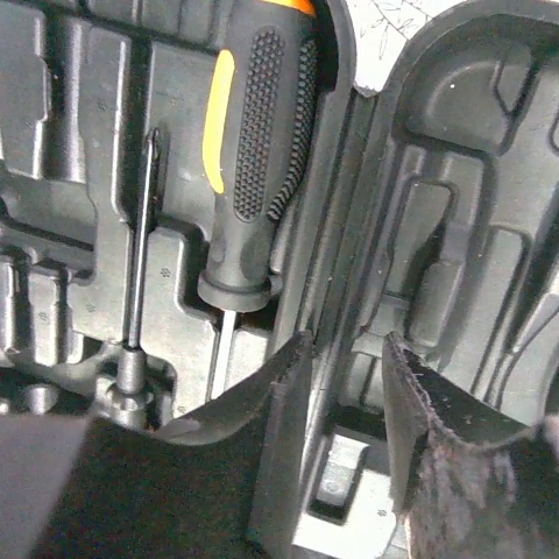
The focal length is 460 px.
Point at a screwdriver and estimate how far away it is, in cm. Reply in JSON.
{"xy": [263, 87], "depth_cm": 12.0}
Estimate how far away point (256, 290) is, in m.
0.151
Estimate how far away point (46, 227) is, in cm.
17.3
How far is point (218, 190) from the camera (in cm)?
13.6
